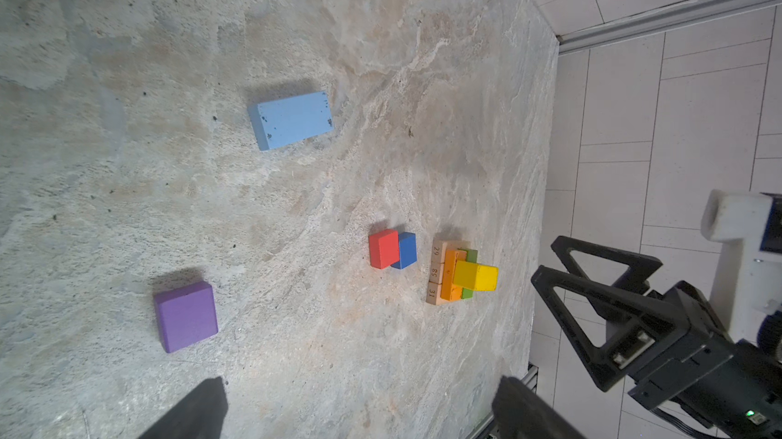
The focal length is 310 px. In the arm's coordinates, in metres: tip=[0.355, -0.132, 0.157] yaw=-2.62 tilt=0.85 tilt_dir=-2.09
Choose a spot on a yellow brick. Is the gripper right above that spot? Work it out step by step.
Yellow brick: pixel (476, 276)
Spot straight below the gripper: (202, 295)
Gap right in the image ≈ 0.282 m
Gap up in the image ≈ -0.035 m, ignoring height (the point only appears above the landing spot because of the viewpoint)
Image right, in the arm's axes = (cos(yaw), sin(yaw)) = (cos(-2.62), sin(-2.62)) = (-0.867, -0.498)
Image up, in the arm's axes = (-sin(yaw), cos(yaw)) = (0.498, -0.867)
Move = gap right × image right + gap up × image up = 0.282 × (-0.867, -0.498) + (-0.035) × (0.498, -0.867) = (-0.262, -0.110) m
New position = tip + move = (0.355, -0.132) + (-0.262, -0.110) = (0.093, -0.242) m
Length of the move = √((-0.262)² + (-0.110)²) = 0.284 m
Lined up (within 0.02 m)? 0.284 ≥ 0.02, so no
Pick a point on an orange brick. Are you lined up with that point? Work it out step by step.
Orange brick: pixel (449, 279)
Spot straight below the gripper: (202, 295)
Gap right in the image ≈ 0.279 m
Gap up in the image ≈ -0.044 m, ignoring height (the point only appears above the landing spot because of the viewpoint)
Image right, in the arm's axes = (cos(yaw), sin(yaw)) = (cos(-2.62), sin(-2.62)) = (-0.867, -0.498)
Image up, in the arm's axes = (-sin(yaw), cos(yaw)) = (0.498, -0.867)
Move = gap right × image right + gap up × image up = 0.279 × (-0.867, -0.498) + (-0.044) × (0.498, -0.867) = (-0.264, -0.101) m
New position = tip + move = (0.355, -0.132) + (-0.264, -0.101) = (0.091, -0.233) m
Length of the move = √((-0.264)² + (-0.101)²) = 0.283 m
Lined up (within 0.02 m)? 0.283 ≥ 0.02, so no
